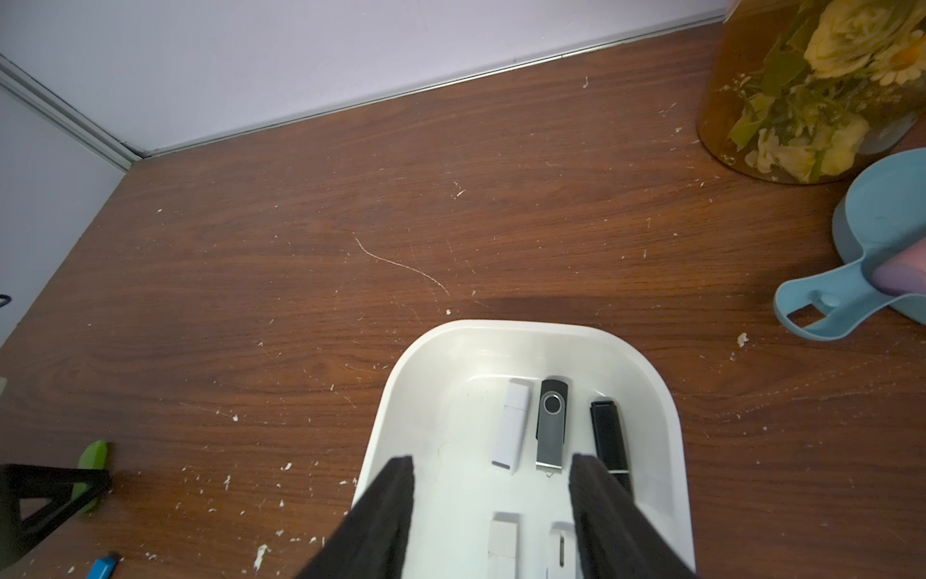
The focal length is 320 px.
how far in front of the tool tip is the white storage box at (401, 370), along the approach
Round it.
10 centimetres
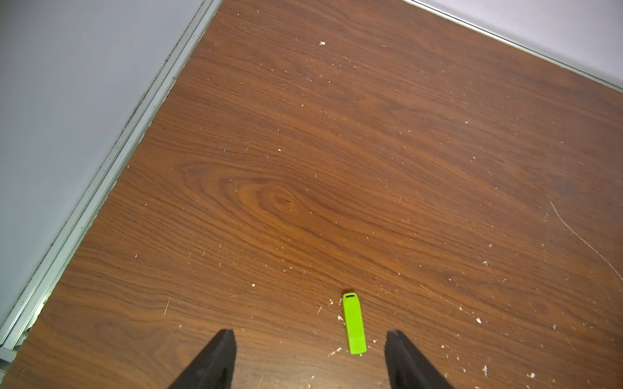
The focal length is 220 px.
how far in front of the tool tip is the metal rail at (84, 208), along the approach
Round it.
17 centimetres
